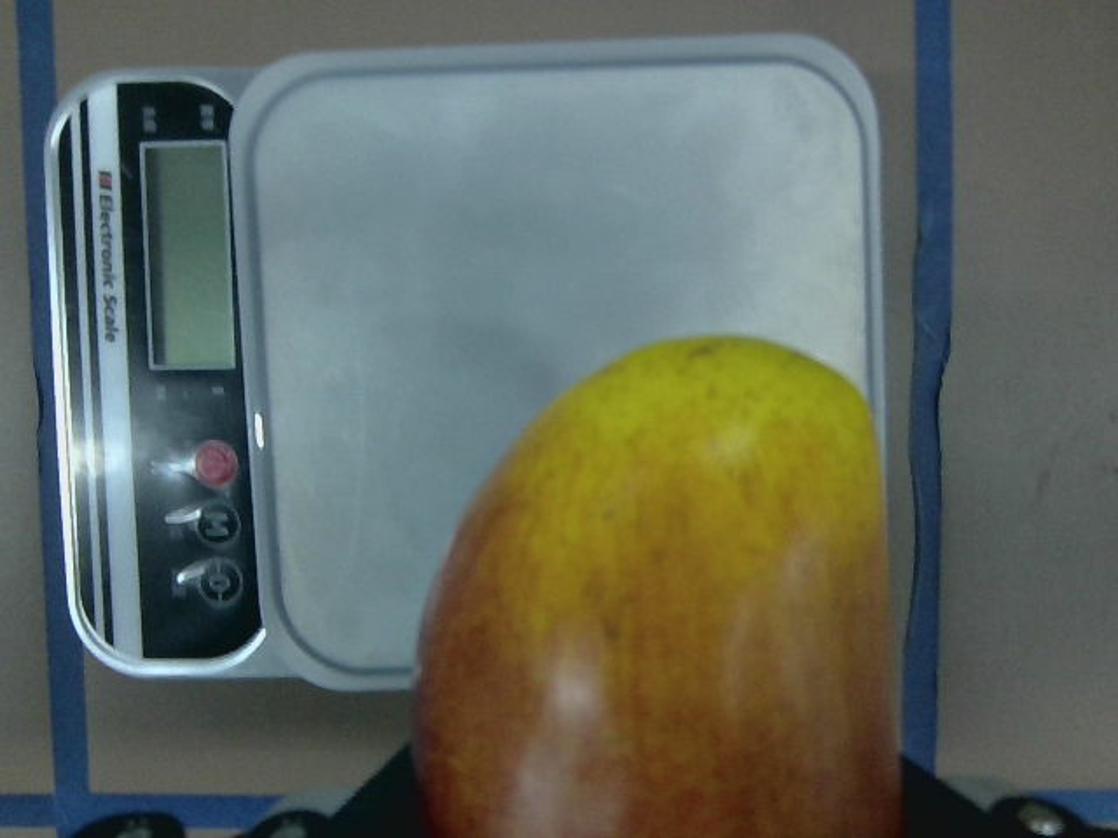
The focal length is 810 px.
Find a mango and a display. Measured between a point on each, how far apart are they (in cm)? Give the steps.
Mango: at (673, 610), depth ≈ 10.2 cm
Display: at (182, 252), depth ≈ 19.4 cm
Difference across the image ≈ 12.3 cm
Depth difference = 19.4 − 10.2 = 9.2 cm
Straight-line distance = √(difference across the image² + depth difference²) = √(12.3² + 9.2²) = 15.4 cm
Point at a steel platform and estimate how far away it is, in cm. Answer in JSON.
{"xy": [524, 278], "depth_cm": 18.1}
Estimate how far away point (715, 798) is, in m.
0.10
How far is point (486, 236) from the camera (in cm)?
18.1
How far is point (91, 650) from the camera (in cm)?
20.1
